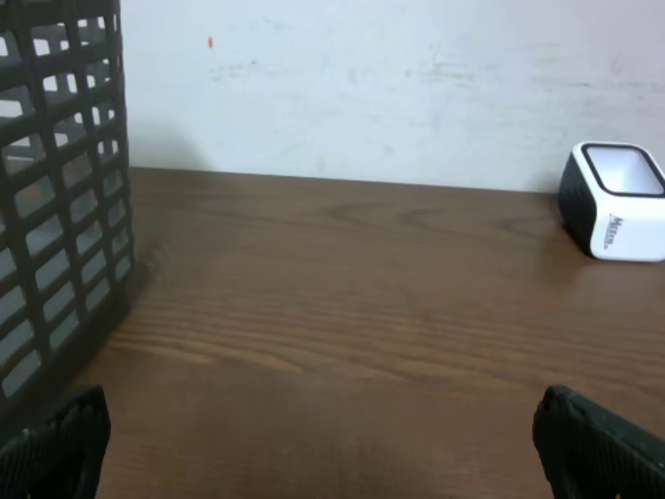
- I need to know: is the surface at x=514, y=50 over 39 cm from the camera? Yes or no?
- yes
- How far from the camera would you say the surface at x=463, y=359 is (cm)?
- 34.2 cm
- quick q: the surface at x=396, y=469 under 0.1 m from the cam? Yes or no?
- no
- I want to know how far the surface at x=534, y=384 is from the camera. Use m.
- 0.324 m
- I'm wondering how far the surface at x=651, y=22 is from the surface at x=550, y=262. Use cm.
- 29.9 cm
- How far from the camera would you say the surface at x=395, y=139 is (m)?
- 0.588 m
